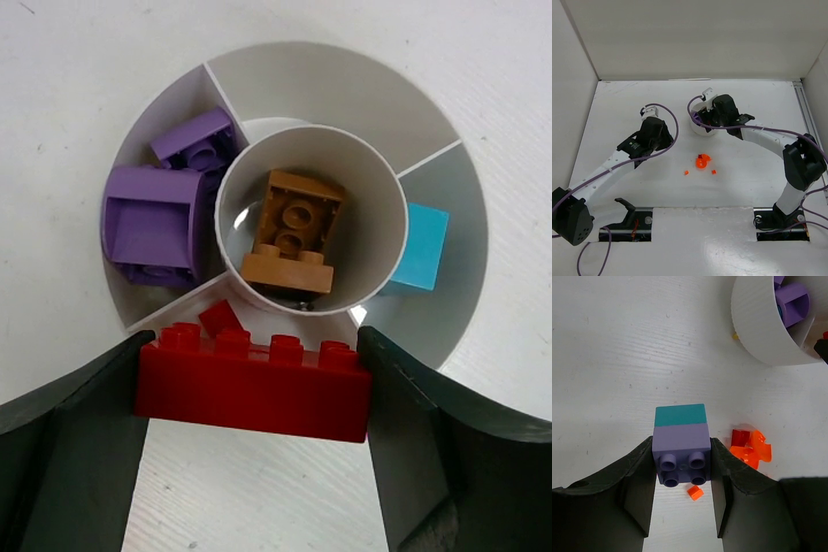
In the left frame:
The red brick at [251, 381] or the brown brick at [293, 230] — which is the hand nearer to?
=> The red brick
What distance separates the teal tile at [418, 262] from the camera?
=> About 17.5 centimeters
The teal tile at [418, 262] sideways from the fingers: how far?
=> Right: 6.1 centimeters
